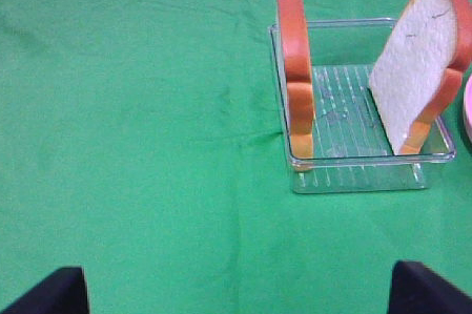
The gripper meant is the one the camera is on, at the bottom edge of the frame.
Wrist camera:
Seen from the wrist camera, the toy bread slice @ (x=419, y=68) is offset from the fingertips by 0.16 meters right.
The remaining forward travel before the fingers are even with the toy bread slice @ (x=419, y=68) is 0.33 meters.
